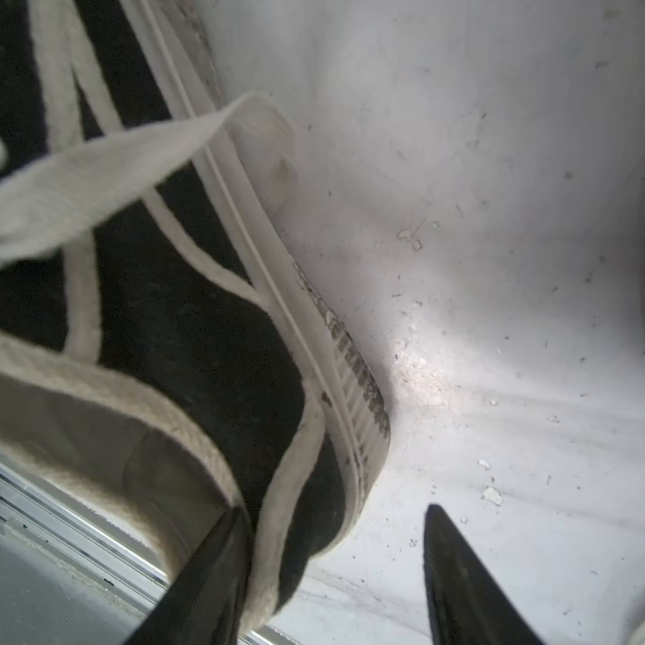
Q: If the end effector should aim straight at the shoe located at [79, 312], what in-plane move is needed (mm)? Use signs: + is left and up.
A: 50, 58
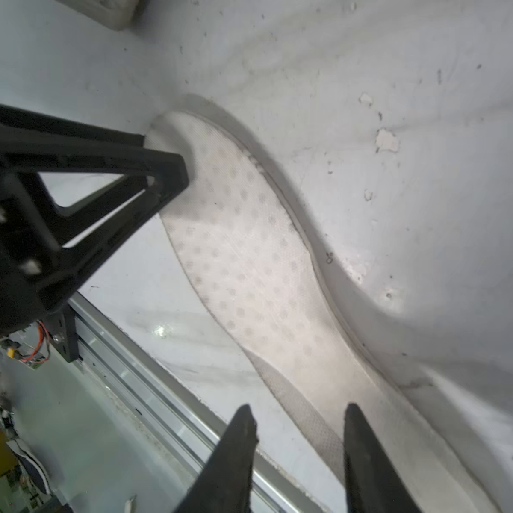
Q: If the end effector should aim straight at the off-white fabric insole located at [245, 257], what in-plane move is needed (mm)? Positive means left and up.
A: 27, 24
